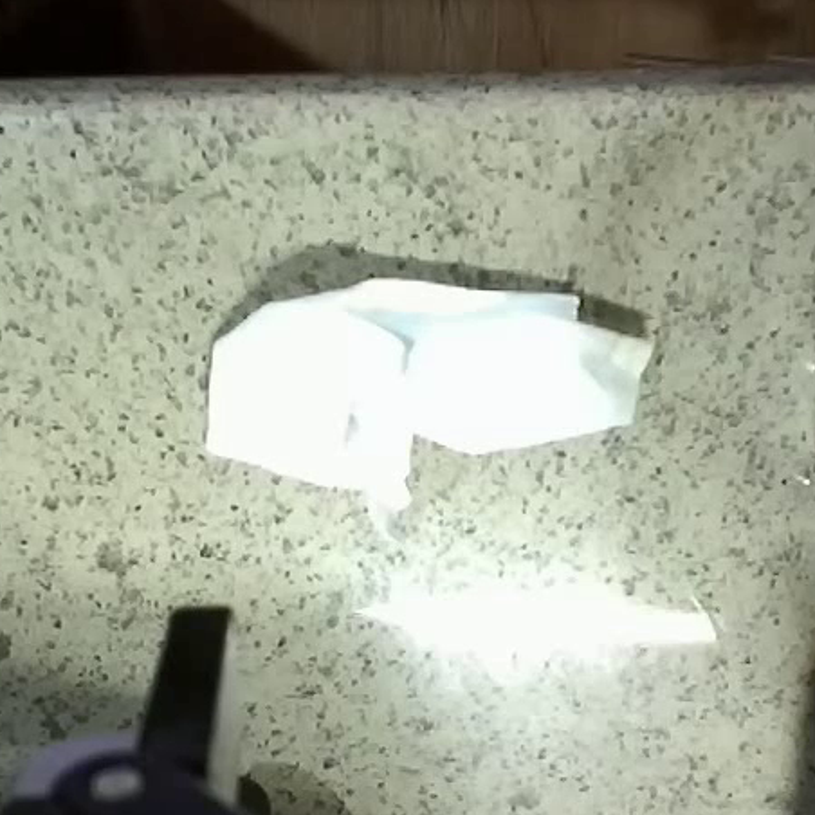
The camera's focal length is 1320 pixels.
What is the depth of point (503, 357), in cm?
46.0
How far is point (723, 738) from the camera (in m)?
0.525
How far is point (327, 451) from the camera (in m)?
0.478
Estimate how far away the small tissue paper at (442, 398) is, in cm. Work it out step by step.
Physical size ~ 15.0 cm
Edge pixels: (211, 378), (632, 416)
Size in the image = sqrt((632 - 211)**2 + (416 - 378)**2) = 423 px
Depth = focal length * physical size / size in the image = 1320 * 15.0 / 423 = 46.8 cm
